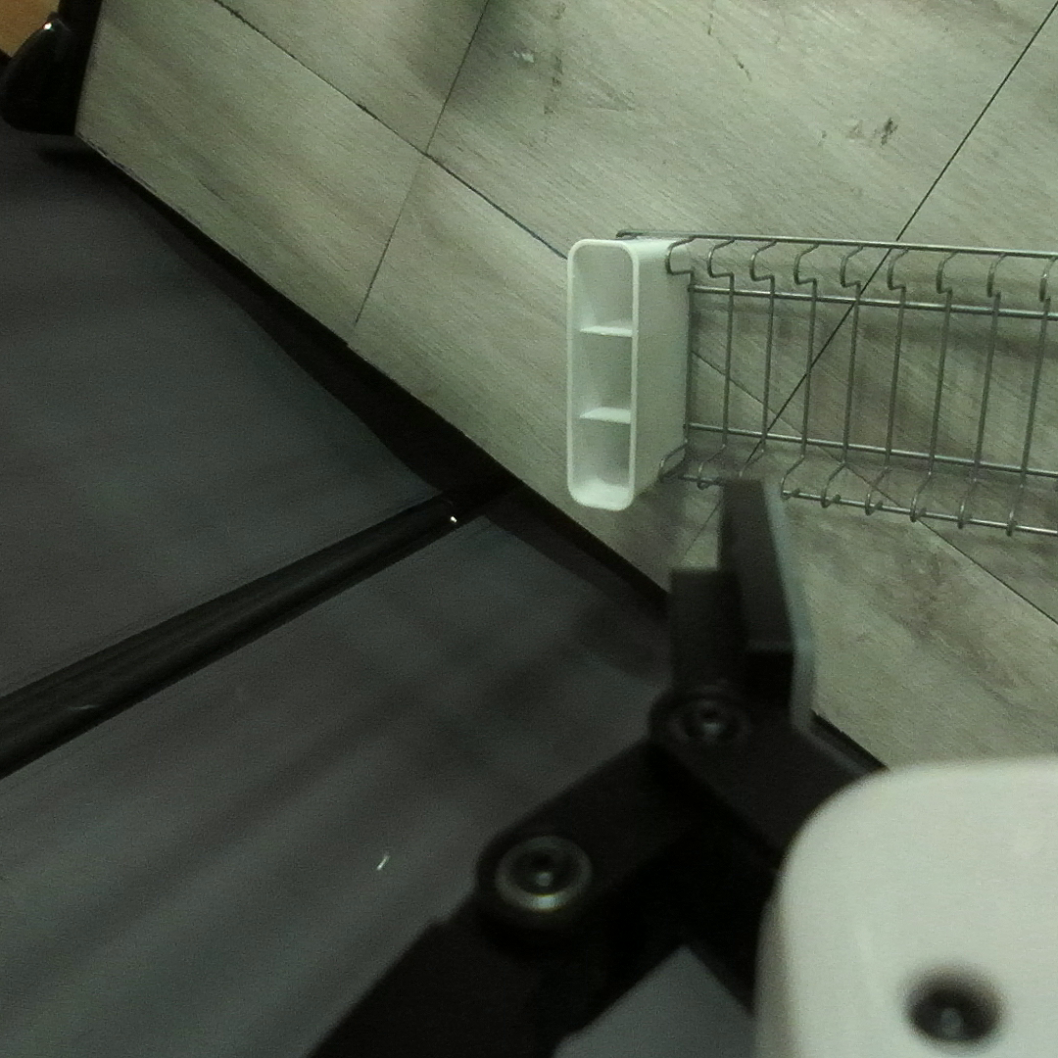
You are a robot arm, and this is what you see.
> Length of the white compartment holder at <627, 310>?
Measured along its longest side, the white compartment holder at <627, 310> is about 0.160 m.
